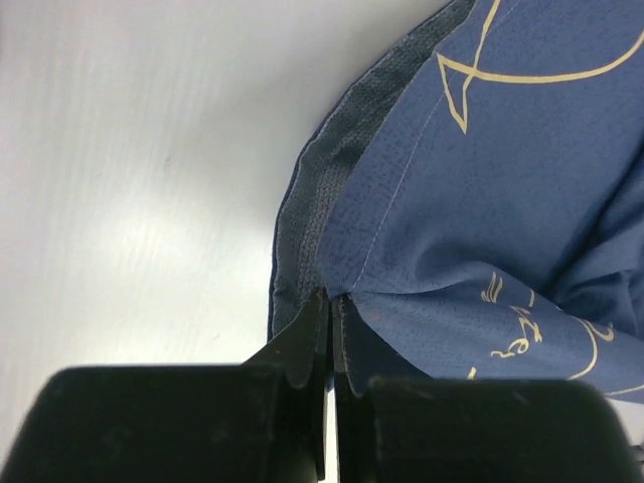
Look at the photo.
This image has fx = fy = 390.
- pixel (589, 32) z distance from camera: 9.5 inches
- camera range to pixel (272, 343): 3.5 inches
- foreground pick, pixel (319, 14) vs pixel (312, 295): Pixel (312, 295)
